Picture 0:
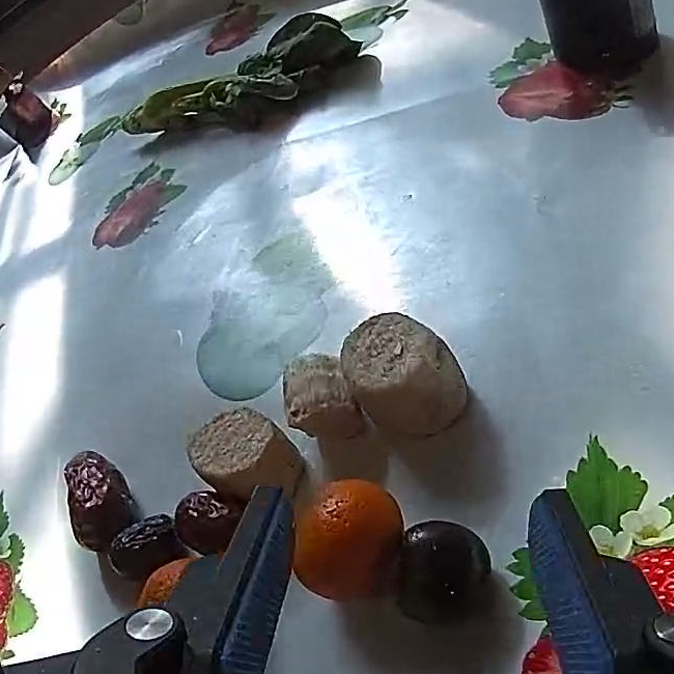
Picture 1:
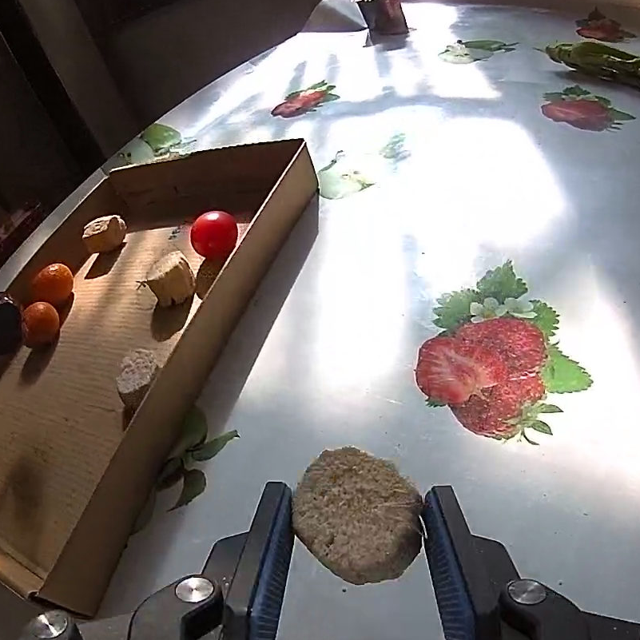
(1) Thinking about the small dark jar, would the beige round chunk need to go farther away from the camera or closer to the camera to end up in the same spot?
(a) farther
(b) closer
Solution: (a)
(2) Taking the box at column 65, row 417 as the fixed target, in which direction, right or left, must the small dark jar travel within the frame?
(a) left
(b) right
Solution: (a)
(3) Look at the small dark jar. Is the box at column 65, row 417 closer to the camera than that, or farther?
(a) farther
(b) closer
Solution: (b)
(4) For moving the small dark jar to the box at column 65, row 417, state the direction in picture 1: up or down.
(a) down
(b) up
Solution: (a)
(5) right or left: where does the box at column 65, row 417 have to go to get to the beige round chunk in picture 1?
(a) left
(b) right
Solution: (b)
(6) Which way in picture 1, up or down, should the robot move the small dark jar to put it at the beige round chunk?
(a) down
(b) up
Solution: (a)
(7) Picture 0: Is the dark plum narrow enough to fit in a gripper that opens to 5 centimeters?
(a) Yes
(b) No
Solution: (a)
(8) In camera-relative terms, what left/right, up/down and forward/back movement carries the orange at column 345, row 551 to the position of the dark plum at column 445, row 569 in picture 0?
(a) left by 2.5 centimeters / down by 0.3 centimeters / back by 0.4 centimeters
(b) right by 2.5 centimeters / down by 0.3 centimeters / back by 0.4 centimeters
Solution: (b)
